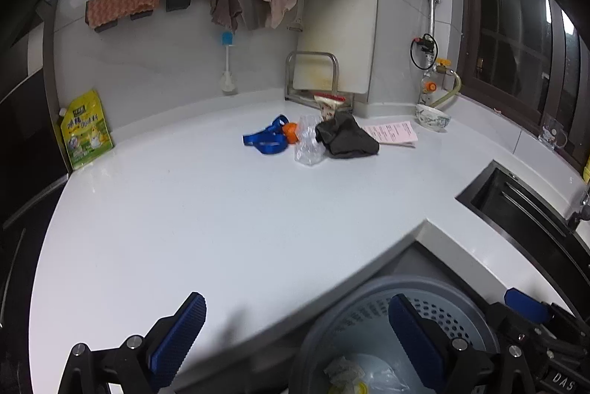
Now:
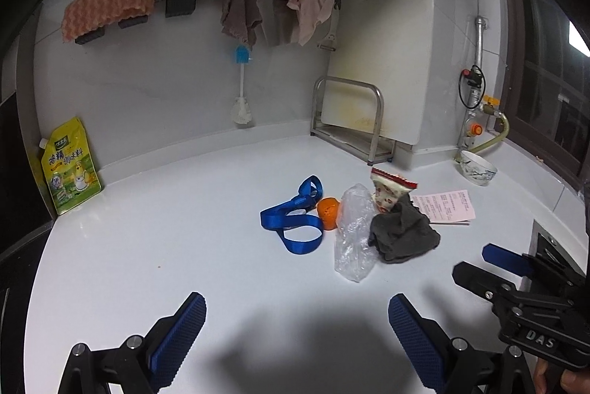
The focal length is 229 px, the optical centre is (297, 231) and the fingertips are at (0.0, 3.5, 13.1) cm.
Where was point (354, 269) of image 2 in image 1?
[307, 157]
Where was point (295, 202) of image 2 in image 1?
[268, 129]
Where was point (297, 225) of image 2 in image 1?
[269, 140]
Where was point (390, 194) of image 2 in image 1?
[329, 108]
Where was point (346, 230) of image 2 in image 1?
[301, 136]
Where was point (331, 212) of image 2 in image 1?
[292, 130]
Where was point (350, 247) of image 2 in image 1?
[304, 145]
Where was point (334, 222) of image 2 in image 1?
[295, 136]
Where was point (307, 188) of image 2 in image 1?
[277, 123]
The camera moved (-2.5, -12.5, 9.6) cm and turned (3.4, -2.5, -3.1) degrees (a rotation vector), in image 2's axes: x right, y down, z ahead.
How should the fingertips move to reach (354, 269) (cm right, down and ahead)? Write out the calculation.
Match in image 1: (307, 157)
Lens distortion: small
Corrected for the turn = (307, 157) rotated by (-3.4, 2.5, 3.1) degrees = (320, 172)
Shift in y = 172 - 269 = -97 px
Pixels from centre = 172 - 231 = -59 px
Depth = (focal length * move down - pixels from centre * move ahead) / shift = (229 * (-12.5) - (-59) * 9.6) / (-97) = (-2862.5 - (-566.4)) / (-97) = -2296.1 / (-97) = 23.7 cm
Right of the camera ≈ 6.0 cm
Down from the camera ≈ 4.1 cm
Offset = (right, down, depth) - fingertips = (6.0, 4.1, 23.7) - (0.0, 3.5, 13.1) = (6.0, 0.6, 10.6) cm
If I closed now, would that point be between the fingertips? no
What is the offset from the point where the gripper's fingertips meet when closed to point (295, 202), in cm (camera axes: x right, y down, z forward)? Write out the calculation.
Match in image 1: (268, 129)
Lens distortion: too large to triangulate
Estimated depth ≈ 29.4 cm
Right of the camera = (x - centre x) * depth / focal length = (295 - 297) * 29.4 / 229 = -0.3 cm
Down from the camera = (y - centre y) * depth / focal length = (202 - 231) * 29.4 / 229 = -3.7 cm
Offset = (right, down, depth) - fingertips = (-0.3, -3.7, 29.4) - (0.0, 3.5, 13.1) = (-0.3, -7.2, 16.3) cm
If I closed now, would that point be between the fingertips? no
